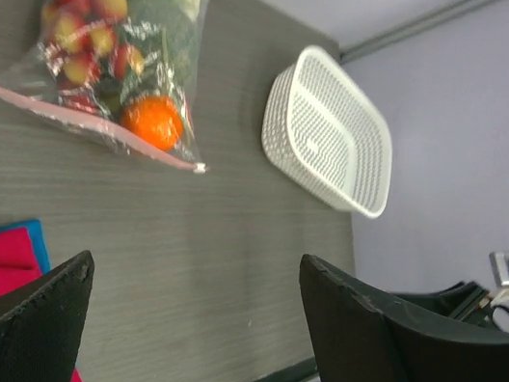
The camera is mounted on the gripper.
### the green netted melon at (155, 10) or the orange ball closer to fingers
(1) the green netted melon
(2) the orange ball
2

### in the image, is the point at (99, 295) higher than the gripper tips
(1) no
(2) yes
1

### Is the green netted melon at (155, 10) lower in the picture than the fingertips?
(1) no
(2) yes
1

